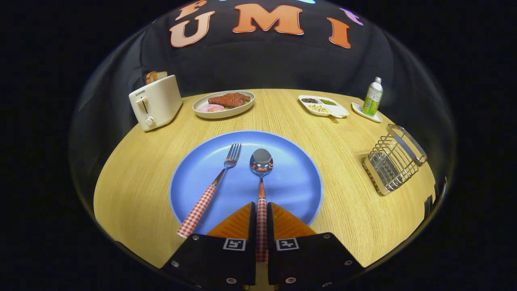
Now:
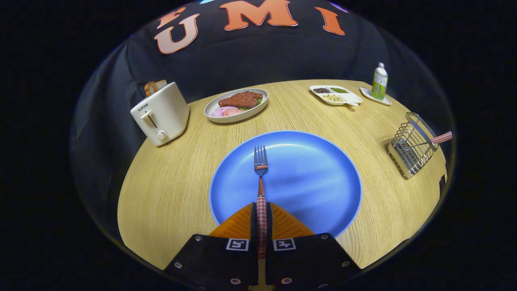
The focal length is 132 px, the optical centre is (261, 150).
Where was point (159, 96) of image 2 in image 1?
[156, 85]
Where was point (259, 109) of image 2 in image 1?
[242, 110]
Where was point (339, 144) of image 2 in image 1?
[310, 151]
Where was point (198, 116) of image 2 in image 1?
[188, 110]
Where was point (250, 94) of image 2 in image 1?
[238, 95]
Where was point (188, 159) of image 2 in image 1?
[167, 146]
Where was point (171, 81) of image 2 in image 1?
[171, 73]
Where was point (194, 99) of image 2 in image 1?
[189, 94]
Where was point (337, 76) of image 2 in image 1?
[333, 90]
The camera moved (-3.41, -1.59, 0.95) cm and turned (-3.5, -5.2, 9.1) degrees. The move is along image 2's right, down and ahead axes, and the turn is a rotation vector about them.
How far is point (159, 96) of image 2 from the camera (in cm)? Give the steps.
In image 1: (156, 85)
Lens distortion: too large to triangulate
Estimated depth ≈ 22.5 cm
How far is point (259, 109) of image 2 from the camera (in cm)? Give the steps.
In image 1: (242, 110)
Lens distortion: too large to triangulate
Estimated depth ≈ 31.1 cm
